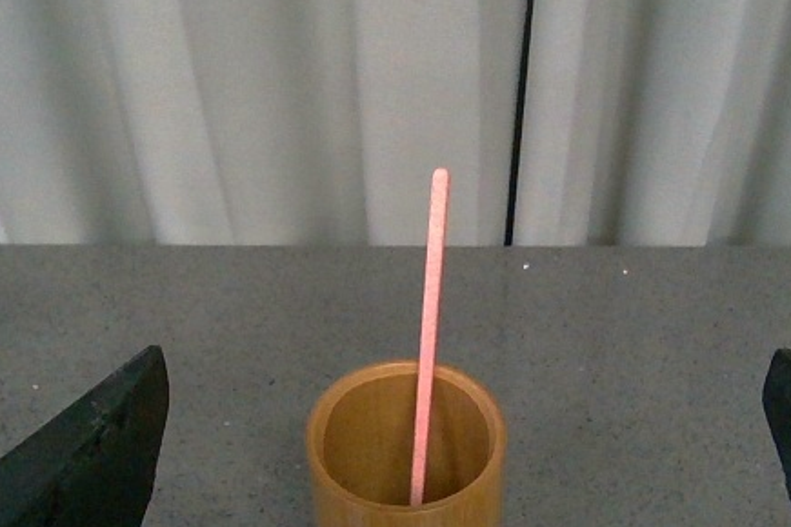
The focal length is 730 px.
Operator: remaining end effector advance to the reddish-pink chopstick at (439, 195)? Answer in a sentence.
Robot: Looking down the gripper's axis, the fingertips are behind the reddish-pink chopstick at (439, 195) by 0.193 m.
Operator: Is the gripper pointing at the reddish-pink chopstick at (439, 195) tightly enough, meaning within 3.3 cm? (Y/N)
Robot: N
